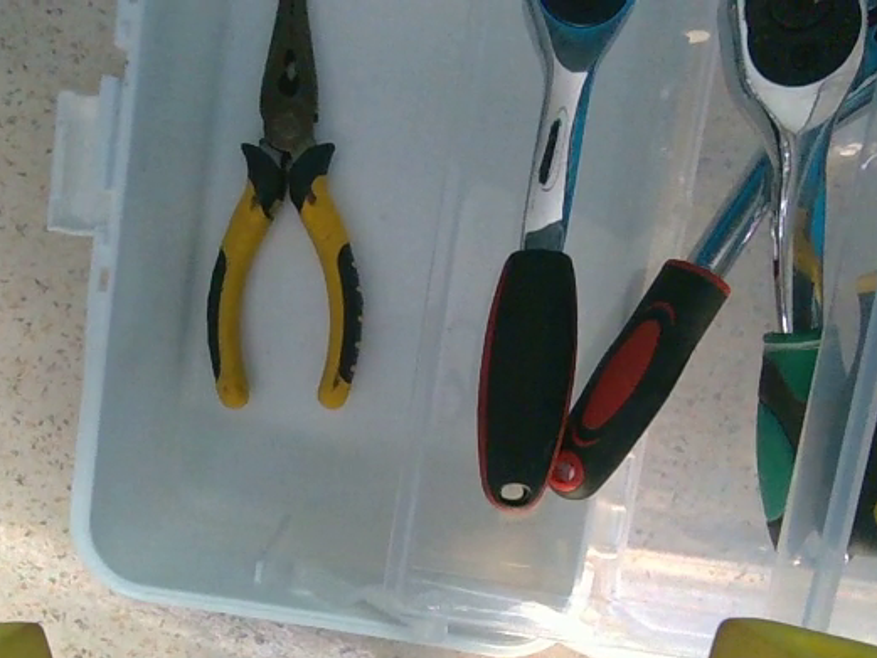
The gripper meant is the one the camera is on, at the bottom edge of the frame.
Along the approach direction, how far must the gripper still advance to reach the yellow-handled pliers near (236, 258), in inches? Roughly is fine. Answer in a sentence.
Moving straight along its axis, the tool tip reaches the level of the yellow-handled pliers near (236, 258) after 7 in.
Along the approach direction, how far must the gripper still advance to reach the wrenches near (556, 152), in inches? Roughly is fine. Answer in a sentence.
Moving straight along its axis, the tool tip reaches the level of the wrenches near (556, 152) after 4 in.
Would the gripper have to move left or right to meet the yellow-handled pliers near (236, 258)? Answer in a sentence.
In the photo, the yellow-handled pliers near (236, 258) is found to the left of the gripper.
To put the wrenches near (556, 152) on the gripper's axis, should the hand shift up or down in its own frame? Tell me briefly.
The gripper should go up.
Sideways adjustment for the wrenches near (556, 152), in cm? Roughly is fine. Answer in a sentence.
Measured left/right from the fingertips, the wrenches near (556, 152) sits 5 cm right.
